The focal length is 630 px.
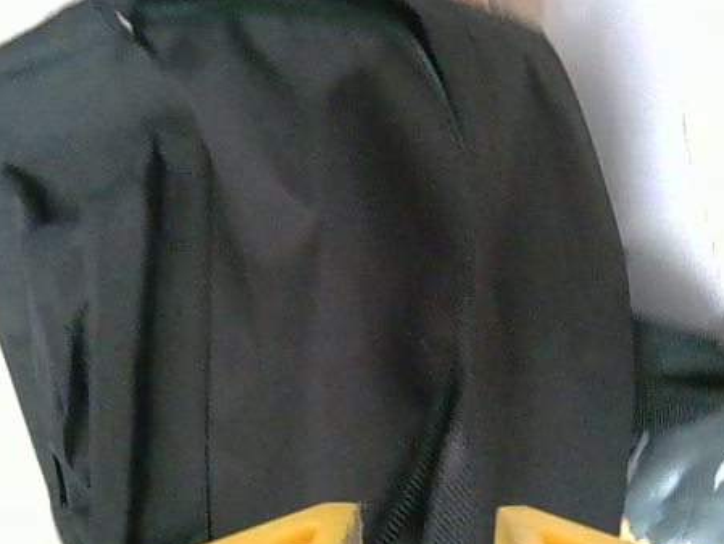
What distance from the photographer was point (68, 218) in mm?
336

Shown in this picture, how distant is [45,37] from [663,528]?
14.21 inches

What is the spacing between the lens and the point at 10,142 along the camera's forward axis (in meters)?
0.381

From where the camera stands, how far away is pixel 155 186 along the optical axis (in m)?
0.296

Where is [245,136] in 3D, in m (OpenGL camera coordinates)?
(-0.046, 0.054, -0.262)

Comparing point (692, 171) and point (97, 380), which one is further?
point (97, 380)

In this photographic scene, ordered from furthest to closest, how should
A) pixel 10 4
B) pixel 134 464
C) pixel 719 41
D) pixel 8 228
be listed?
pixel 10 4
pixel 8 228
pixel 134 464
pixel 719 41

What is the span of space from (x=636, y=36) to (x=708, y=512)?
0.611ft

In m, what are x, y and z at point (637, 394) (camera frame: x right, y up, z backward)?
(0.107, -0.048, -0.235)

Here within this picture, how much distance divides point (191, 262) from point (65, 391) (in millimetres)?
113

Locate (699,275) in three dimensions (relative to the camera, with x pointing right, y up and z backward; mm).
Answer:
(130, -1, -233)

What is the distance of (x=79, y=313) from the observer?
330 mm

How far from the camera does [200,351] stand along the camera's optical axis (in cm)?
29.8

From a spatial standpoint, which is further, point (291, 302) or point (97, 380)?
point (97, 380)

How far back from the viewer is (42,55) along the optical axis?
0.335 m

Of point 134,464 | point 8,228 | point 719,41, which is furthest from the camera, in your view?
point 8,228

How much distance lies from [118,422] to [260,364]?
3.61 inches

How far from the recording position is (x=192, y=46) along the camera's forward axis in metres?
0.268

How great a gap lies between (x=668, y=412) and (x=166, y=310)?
223 millimetres

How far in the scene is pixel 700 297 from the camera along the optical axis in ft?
0.768

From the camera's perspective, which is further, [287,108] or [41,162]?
[41,162]

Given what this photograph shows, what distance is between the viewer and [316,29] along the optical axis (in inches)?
8.98

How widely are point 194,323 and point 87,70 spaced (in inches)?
5.22
